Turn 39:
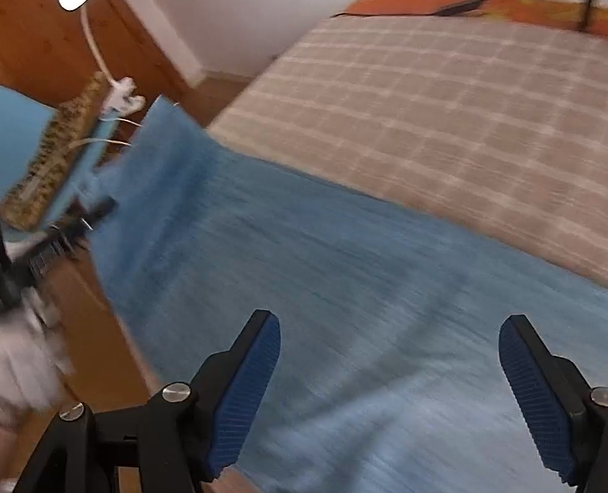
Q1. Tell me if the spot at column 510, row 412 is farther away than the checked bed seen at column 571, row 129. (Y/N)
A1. N

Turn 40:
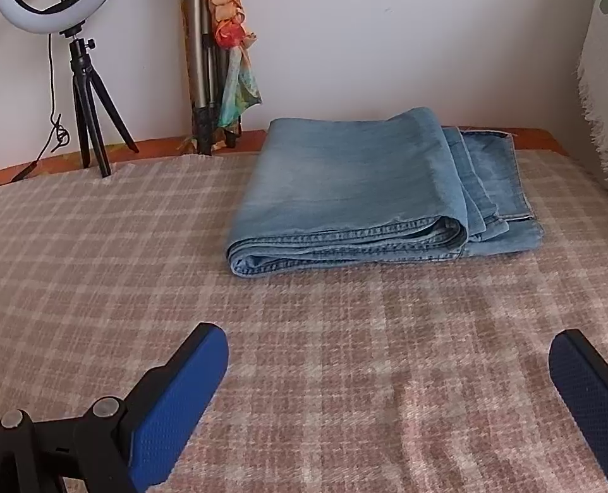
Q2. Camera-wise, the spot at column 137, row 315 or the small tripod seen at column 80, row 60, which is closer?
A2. the spot at column 137, row 315

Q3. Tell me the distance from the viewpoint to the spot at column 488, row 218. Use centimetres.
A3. ~35.6 cm

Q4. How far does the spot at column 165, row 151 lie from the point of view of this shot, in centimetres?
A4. ~59.6 cm

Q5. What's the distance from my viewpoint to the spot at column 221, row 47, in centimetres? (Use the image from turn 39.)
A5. ~130.1 cm

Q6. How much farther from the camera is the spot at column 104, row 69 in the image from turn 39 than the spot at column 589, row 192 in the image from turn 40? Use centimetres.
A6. 30.4 cm

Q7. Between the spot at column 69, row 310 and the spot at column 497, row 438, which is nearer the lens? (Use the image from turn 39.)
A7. the spot at column 497, row 438

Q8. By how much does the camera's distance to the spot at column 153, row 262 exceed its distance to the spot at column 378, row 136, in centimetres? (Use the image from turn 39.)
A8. ~6.1 cm

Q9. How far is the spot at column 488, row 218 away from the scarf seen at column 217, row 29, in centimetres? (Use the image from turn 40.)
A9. ~41.5 cm

